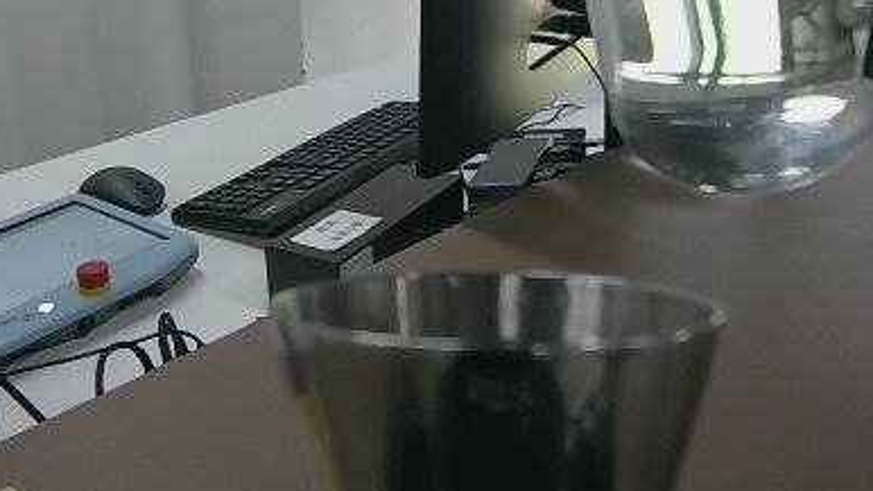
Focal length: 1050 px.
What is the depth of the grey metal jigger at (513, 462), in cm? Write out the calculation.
Actual size ≈ 4.2 cm
Edge pixels: (317, 462), (677, 462)
Apparent size = 677 − 317 = 360 px
Distance from the camera = focal length × actual size ÷ apparent size = 1050 × 4.2 ÷ 360 = 12.2 cm
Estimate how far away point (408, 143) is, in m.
1.30
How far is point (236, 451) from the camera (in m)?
0.59
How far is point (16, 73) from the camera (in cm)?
268.3
